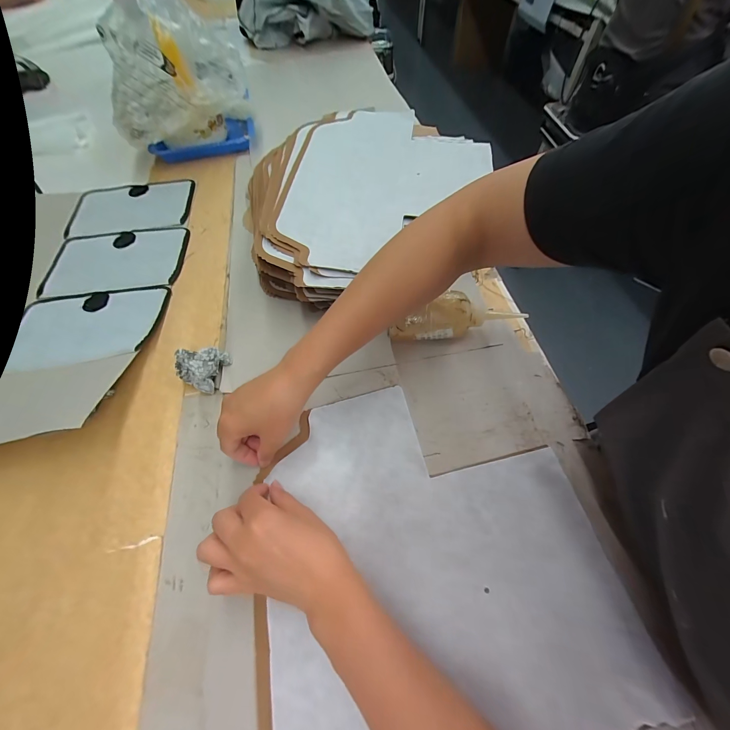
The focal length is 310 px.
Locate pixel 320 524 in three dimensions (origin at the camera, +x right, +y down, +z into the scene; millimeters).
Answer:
(-39, 138, 266)

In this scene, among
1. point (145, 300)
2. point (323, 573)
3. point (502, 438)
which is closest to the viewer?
point (323, 573)

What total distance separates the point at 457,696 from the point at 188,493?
293 millimetres

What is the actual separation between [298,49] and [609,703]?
1409 millimetres

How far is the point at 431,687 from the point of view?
0.19 metres

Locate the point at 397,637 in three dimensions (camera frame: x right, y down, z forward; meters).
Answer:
(0.023, 0.190, 0.213)

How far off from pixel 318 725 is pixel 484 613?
0.15 meters

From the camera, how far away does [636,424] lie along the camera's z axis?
0.23 m

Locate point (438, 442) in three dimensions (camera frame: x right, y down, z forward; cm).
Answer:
(8.2, 8.6, 34.2)

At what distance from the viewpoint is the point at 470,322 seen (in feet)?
1.22

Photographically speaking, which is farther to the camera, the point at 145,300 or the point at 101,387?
the point at 145,300

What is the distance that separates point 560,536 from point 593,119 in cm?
125.5

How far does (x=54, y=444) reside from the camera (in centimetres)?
35.4

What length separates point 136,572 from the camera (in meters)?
0.29

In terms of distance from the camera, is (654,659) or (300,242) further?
(300,242)

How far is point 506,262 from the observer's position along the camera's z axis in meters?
0.28

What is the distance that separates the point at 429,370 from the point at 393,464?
123mm

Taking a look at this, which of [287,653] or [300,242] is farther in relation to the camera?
[300,242]

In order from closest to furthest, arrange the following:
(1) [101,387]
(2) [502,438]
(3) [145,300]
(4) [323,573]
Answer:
(4) [323,573], (2) [502,438], (1) [101,387], (3) [145,300]

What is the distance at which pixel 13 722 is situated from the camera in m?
0.25

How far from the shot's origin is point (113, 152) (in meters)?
0.67

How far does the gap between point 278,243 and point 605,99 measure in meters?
1.14

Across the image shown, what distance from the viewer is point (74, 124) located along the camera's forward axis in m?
0.70
